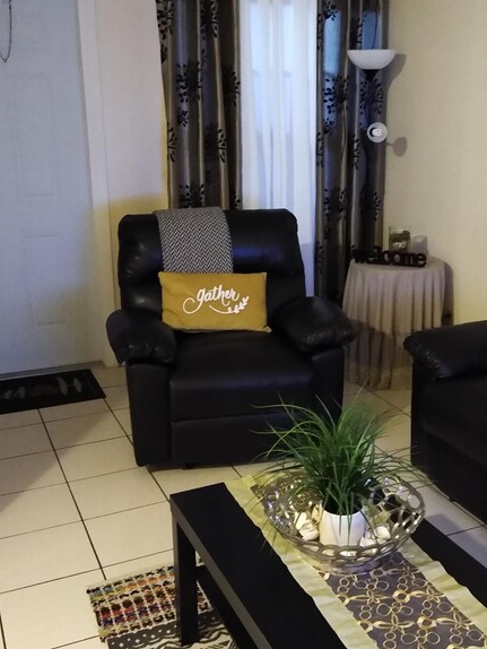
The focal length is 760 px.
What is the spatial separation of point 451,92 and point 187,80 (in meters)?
1.37

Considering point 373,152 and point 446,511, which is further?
point 373,152

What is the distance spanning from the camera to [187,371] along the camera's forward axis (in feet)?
9.65

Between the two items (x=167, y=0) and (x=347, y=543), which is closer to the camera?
(x=347, y=543)

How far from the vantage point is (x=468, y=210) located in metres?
3.81

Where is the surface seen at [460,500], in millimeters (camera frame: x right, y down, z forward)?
(775, 627, 2667)

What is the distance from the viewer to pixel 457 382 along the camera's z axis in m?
2.68

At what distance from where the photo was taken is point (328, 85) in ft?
13.9

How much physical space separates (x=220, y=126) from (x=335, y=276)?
3.71ft

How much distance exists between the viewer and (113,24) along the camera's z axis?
390cm

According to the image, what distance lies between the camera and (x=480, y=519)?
102 inches

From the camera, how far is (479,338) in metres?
2.81

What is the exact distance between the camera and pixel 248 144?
416cm

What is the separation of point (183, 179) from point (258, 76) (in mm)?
703

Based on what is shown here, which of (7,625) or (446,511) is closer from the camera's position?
(7,625)

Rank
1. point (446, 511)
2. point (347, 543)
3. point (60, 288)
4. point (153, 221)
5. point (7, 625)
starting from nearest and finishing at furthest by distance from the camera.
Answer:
point (347, 543) < point (7, 625) < point (446, 511) < point (153, 221) < point (60, 288)

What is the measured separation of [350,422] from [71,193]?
112 inches

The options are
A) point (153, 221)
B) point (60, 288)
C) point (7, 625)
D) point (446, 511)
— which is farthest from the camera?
point (60, 288)

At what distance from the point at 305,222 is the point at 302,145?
44 cm

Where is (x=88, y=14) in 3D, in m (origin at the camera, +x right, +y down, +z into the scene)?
(-0.78, -1.56, 3.84)

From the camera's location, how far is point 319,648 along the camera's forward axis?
1.43 m

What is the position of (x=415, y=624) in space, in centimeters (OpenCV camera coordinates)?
(34, 59, 148)

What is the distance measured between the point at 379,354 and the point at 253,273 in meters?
0.81
